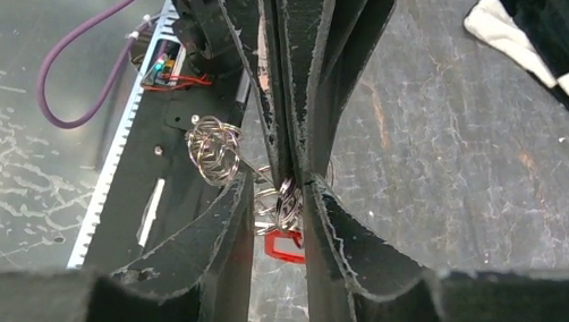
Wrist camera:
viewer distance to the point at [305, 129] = 14.9 cm
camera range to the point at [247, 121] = 55.8 cm
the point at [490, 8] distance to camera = 61.5 cm
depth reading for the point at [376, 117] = 57.2 cm
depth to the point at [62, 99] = 54.6 cm
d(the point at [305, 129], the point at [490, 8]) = 56.5 cm
